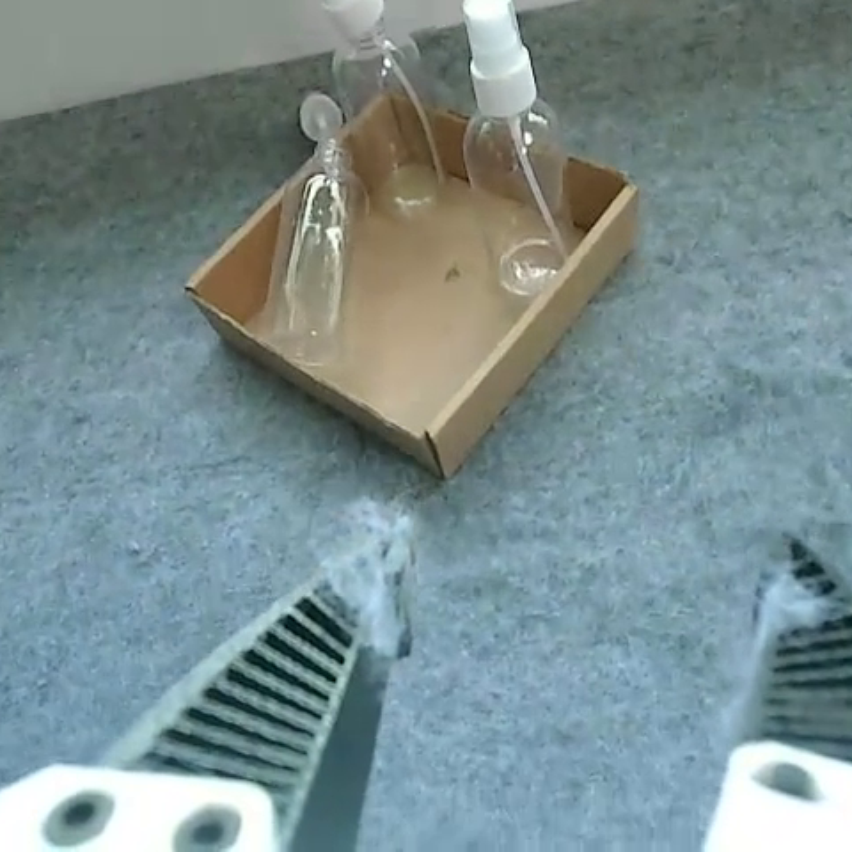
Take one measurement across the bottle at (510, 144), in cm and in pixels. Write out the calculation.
Physical size ~ 3.8 cm
Edges: (463, 157), (557, 132)
Size in the image = sqrt((557 - 463)**2 + (157 - 132)**2) = 97 px
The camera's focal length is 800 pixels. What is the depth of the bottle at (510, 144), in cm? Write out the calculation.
Distance from the camera = focal length * physical size / size in the image = 800 * 3.8 / 97 = 31.3 cm
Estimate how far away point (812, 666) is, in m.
0.092
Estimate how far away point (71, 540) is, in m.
0.369
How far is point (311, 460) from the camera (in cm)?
36.3
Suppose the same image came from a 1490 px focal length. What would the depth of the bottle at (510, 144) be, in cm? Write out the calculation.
Distance from the camera = focal length * physical size / size in the image = 1490 * 3.8 / 97 = 58.4 cm
